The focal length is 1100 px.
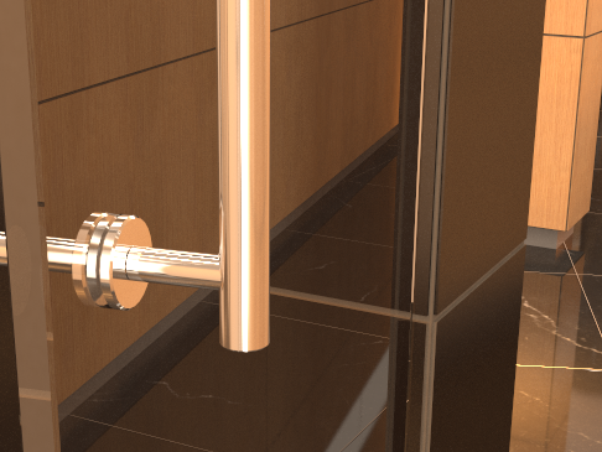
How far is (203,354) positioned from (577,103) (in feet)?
13.6

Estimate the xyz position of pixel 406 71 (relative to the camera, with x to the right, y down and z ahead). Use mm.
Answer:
(114, -166, 1188)

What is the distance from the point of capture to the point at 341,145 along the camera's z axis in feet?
3.11

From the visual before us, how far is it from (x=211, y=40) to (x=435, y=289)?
0.78 meters

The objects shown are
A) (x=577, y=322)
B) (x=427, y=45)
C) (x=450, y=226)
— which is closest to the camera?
(x=427, y=45)

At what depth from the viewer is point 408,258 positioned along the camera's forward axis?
130cm

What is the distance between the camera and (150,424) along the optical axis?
604 mm

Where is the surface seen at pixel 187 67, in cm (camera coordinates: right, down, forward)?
(-6, -9, 61)

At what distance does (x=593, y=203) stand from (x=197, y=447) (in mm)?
5182

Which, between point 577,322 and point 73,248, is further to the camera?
point 577,322

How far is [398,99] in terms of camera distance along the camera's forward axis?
3.80 ft

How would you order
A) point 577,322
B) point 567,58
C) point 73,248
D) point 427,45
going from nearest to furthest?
point 73,248, point 427,45, point 577,322, point 567,58

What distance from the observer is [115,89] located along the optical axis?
53 centimetres

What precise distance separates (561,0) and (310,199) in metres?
3.90

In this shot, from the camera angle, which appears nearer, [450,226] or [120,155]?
[120,155]

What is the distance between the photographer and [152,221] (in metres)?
0.58

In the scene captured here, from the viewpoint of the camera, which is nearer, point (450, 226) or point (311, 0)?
point (311, 0)

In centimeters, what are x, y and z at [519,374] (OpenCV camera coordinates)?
(71, 48, 350)

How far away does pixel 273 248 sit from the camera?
79cm

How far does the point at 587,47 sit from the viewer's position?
4562 millimetres

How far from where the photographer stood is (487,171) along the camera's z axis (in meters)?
1.47

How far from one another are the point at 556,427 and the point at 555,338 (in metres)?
0.71

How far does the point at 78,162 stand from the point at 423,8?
81 cm
